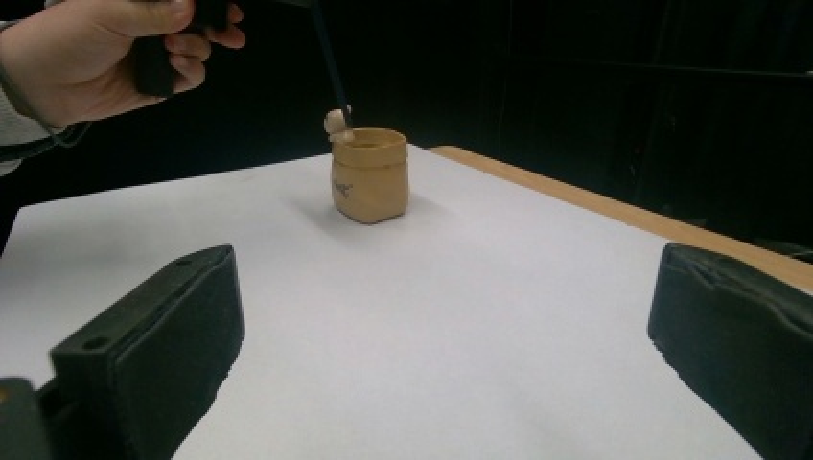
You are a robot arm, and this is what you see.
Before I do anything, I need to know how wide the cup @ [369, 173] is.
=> About 73 millimetres.
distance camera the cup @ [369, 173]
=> About 386 millimetres.
